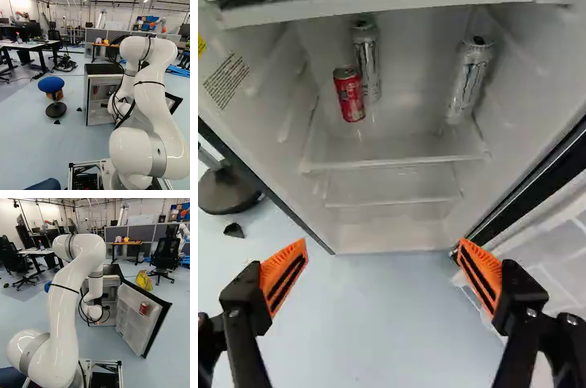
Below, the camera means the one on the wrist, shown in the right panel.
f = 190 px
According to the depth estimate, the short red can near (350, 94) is 40 cm from the camera.
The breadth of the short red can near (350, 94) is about 5 cm.
